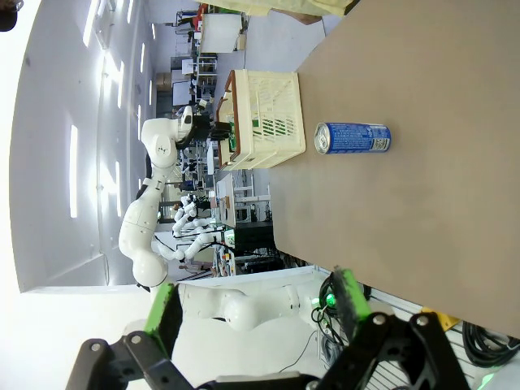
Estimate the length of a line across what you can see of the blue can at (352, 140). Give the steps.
Physical size: about 5.0 cm
Edge pixels: (352, 123), (352, 153)
Apparent size = 153 - 123 = 30 px
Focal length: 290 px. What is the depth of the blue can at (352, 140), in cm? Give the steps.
Distance = focal length * physical size / apparent size = 290 * 5.0 / 30 = 48.3 cm
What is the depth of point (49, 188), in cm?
238.7
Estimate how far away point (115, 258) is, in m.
3.984
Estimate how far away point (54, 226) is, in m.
2.422
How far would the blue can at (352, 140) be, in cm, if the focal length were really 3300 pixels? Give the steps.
Distance = focal length * physical size / apparent size = 3300 * 5.0 / 30 = 550.0 cm
